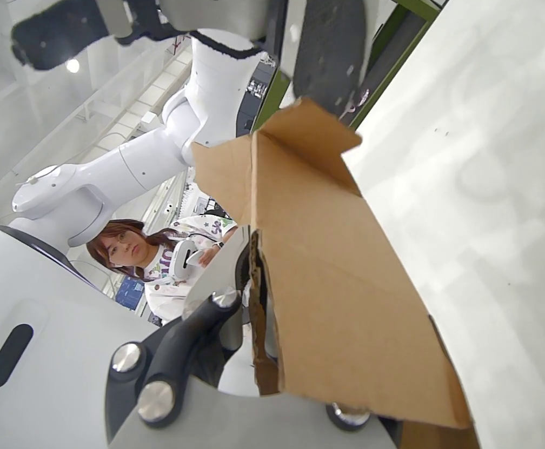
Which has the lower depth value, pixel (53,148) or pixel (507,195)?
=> Pixel (507,195).
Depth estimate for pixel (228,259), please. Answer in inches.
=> 4.0 inches.
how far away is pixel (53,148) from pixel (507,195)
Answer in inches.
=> 223.1 inches.
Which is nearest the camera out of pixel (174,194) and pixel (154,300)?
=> Pixel (154,300).
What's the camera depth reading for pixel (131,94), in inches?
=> 203.1 inches.
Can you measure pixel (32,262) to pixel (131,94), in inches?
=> 243.1 inches.
